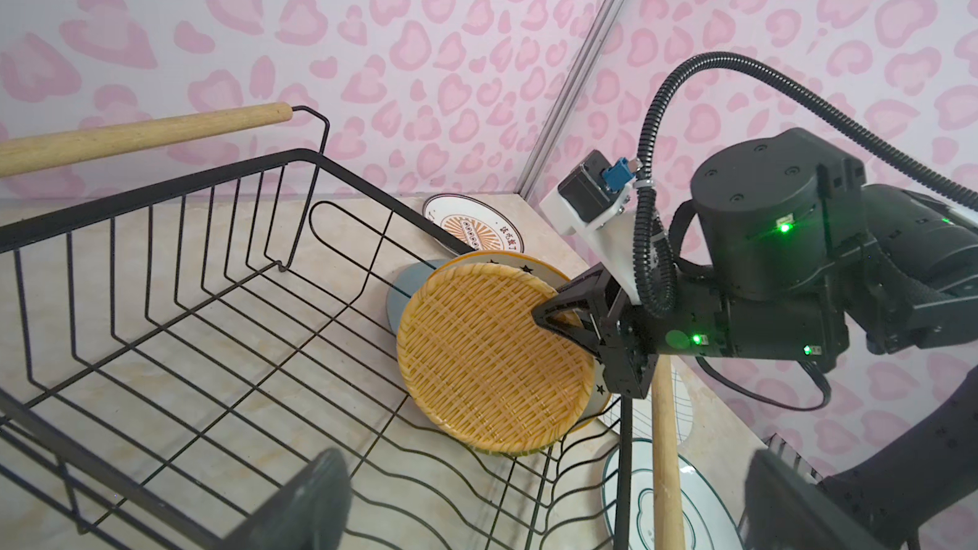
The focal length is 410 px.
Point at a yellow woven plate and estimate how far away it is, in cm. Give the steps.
Pixel: (485, 360)
Opposite edges: (459, 257), (531, 452)
Apparent span = sqrt((531 - 459)**2 + (452 - 257)**2) = 208 px
Physical span ~ 18.6 cm
Depth = focal length * physical span / apparent span = 410 * 18.6 / 208 = 36.7 cm
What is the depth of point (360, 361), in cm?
46.9
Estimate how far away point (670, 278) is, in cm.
26.4
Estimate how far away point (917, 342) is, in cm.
21.4
